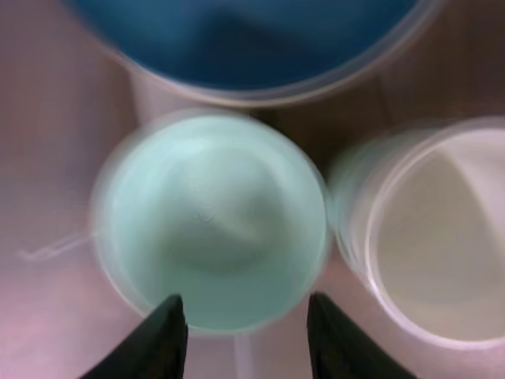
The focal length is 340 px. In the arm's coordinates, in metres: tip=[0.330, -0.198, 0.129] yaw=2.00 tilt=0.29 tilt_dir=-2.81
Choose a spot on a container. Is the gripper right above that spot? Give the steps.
Container: at (210, 216)
Spot straight below the gripper: (242, 205)
Gap right in the picture ≈ -0.021 m
Gap up in the picture ≈ -0.008 m
Picture right, in the arm's axes = (cos(yaw), sin(yaw)) = (cos(2.00), sin(2.00)) = (-0.416, 0.909)
Picture up, in the arm's axes = (-sin(yaw), cos(yaw)) = (-0.909, -0.416)
Move = gap right × picture right + gap up × picture up = -0.021 × (-0.416, 0.909) + (-0.008) × (-0.909, -0.416) = (0.016, -0.016) m
Goal = tip + move = (0.330, -0.198) + (0.016, -0.016) = (0.346, -0.214) m
Distance to move = √(0.016² + (-0.016)²) = 0.023 m
Lined up (within 0.02 m)? 0.023 ≥ 0.02, so no
